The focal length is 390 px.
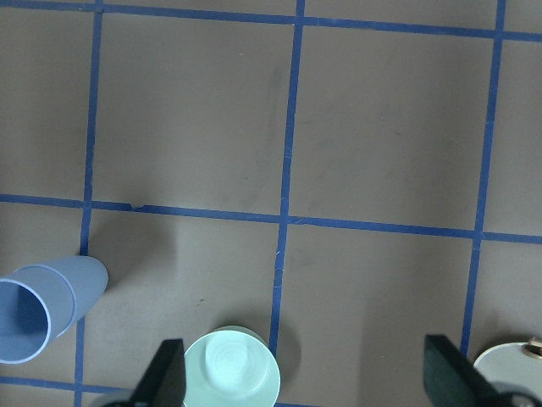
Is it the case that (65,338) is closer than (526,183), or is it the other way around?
(526,183)

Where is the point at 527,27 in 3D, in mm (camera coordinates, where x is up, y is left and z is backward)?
(206, -298, -458)

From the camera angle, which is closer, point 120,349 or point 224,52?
point 224,52

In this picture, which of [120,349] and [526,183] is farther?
[120,349]

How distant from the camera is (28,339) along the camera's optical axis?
39.1 cm

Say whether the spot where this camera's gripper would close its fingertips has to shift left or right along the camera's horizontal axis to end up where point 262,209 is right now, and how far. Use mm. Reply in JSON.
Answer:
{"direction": "left", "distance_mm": 25}

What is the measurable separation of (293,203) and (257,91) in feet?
0.465

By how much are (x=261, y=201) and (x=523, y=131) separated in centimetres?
32.4

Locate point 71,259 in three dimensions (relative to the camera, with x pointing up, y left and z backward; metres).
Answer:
(-0.065, 0.231, -0.452)

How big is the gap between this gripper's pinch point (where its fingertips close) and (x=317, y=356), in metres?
0.363

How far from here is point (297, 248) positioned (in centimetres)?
48.6

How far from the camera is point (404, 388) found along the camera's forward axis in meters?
0.494

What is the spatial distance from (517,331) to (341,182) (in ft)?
0.939

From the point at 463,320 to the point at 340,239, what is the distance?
18.3 cm

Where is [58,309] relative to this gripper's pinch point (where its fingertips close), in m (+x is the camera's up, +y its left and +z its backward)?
(-0.043, 0.216, -0.214)

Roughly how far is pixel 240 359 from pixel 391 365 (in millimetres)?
190

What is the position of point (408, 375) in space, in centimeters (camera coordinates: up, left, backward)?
(-21.5, -17.0, -49.2)

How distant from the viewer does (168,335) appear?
0.498m

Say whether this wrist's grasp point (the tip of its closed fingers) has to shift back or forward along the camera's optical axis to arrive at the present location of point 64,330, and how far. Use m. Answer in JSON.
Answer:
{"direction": "forward", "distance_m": 0.234}

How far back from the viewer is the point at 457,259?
1.577ft

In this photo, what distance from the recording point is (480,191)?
0.474 meters

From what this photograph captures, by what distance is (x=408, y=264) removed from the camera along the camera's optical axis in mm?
483

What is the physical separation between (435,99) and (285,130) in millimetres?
181

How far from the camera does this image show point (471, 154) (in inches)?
18.55

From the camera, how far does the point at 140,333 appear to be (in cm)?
50.0
